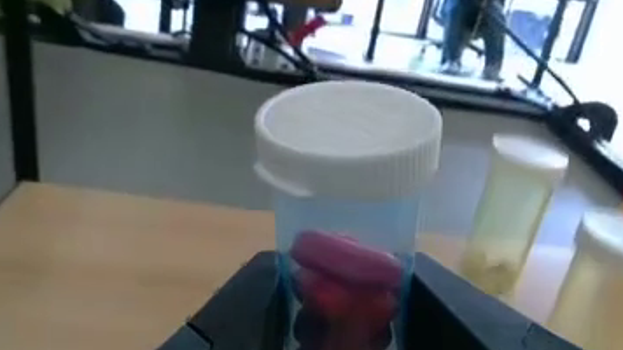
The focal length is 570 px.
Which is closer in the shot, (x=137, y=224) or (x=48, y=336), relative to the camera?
(x=48, y=336)

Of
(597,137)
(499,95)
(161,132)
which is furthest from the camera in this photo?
(499,95)

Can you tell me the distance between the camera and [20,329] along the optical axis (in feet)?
0.56

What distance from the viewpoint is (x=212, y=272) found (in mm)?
216

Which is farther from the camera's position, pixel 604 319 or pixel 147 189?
pixel 147 189

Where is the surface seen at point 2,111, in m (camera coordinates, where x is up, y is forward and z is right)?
(0.051, 0.446, -0.245)

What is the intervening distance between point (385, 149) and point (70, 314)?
0.15 m

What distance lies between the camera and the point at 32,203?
23.9cm

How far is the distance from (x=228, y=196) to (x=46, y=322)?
20.6 cm

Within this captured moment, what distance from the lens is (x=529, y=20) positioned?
325.5 centimetres

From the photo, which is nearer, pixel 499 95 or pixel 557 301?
pixel 557 301

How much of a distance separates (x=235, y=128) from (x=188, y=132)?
0.04 meters

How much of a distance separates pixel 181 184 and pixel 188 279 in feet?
0.59

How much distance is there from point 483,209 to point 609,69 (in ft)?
12.04

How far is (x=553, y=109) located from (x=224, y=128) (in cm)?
33.6

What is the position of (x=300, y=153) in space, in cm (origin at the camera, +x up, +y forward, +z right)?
(0.3, 7.5, -0.2)

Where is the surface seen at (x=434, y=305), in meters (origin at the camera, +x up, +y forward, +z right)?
(-0.020, 0.086, 0.019)

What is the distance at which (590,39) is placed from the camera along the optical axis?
11.136ft

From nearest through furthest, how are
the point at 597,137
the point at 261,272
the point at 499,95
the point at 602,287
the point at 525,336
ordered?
the point at 525,336
the point at 261,272
the point at 602,287
the point at 597,137
the point at 499,95

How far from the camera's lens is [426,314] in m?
0.09

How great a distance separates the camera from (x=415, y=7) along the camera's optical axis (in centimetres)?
271.1

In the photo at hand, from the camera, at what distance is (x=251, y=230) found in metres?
0.25

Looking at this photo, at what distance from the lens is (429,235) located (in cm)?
27.2
